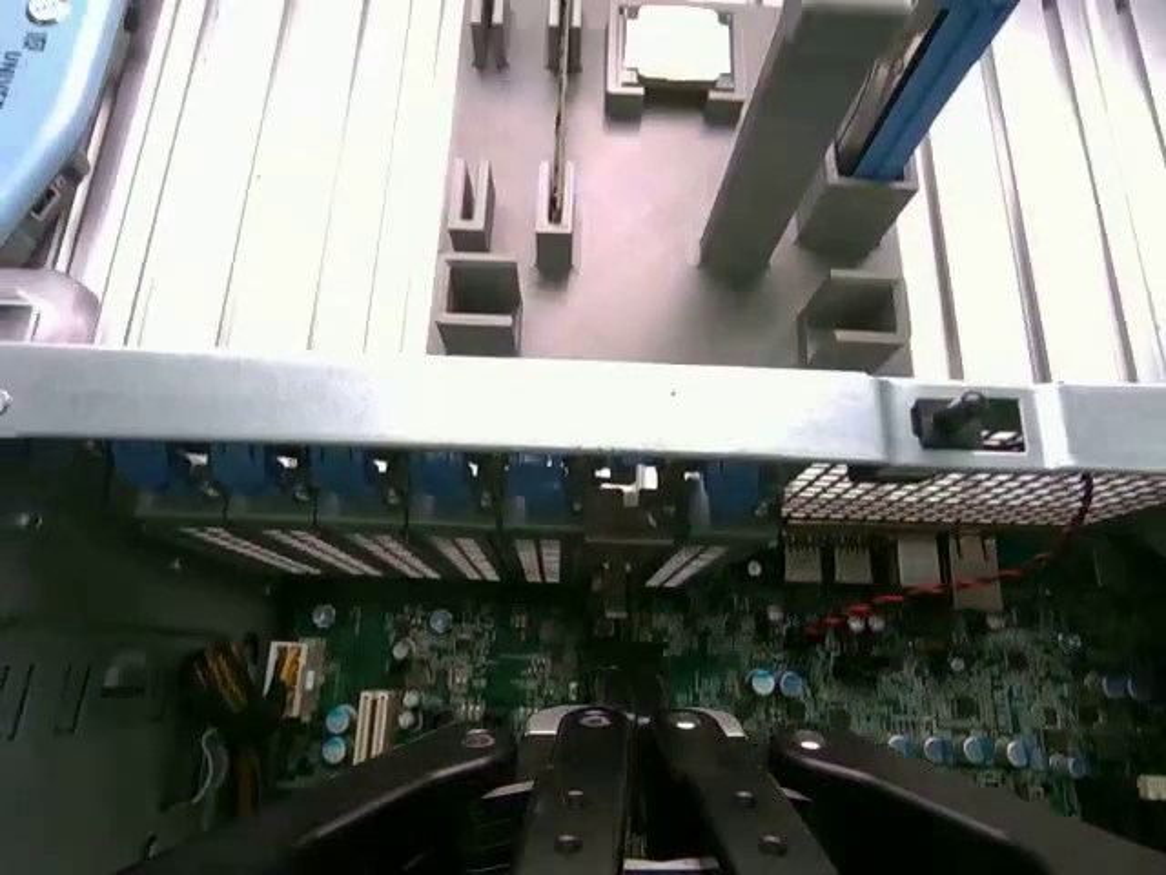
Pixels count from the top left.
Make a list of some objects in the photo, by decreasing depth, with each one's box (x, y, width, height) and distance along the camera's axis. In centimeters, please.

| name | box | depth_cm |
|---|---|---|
| gray rectangular plastic post | [703, 7, 46, 119] | 34.3 |
| gray rectangular plastic post | [605, 0, 40, 120] | 34.2 |
| gray rectangular plastic post | [446, 159, 50, 93] | 31.3 |
| gray rectangular plastic post | [796, 148, 122, 114] | 31.2 |
| gray rectangular plastic post | [536, 162, 40, 115] | 30.5 |
| gray rectangular plastic post | [798, 270, 113, 104] | 29.8 |
| gray rectangular plastic post | [435, 253, 86, 104] | 29.7 |
| green circuit board | [288, 563, 878, 252] | 25.6 |
| gray rectangular plastic post | [701, 0, 212, 281] | 20.4 |

